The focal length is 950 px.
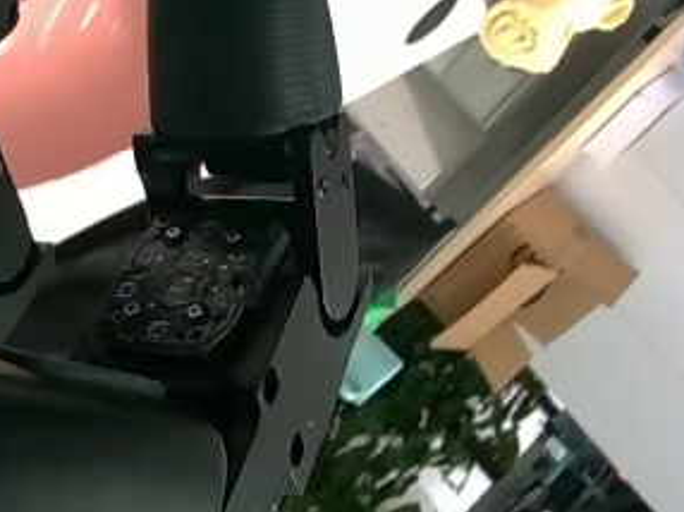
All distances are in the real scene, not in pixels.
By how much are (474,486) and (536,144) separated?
2932 mm

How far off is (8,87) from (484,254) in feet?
6.87

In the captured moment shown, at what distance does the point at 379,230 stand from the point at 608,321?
1444mm

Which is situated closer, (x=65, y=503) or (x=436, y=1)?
(x=65, y=503)

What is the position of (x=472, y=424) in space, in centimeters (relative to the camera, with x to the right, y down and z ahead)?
(54.8, 71.7, 417.0)

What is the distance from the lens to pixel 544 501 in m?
4.78

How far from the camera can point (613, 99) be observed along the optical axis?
2011mm

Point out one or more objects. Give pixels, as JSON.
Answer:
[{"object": "bowl", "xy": [44, 10]}]

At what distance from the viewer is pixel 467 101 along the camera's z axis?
2.10 meters

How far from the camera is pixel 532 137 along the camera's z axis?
2050mm

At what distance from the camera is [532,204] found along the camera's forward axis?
91.93 inches

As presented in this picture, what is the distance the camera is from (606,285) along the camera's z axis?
7.588 ft

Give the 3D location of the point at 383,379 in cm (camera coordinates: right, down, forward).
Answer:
(4.7, 14.4, 114.1)

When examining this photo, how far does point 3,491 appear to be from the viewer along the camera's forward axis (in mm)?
68

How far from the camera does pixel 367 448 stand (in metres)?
3.98

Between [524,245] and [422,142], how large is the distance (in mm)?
414
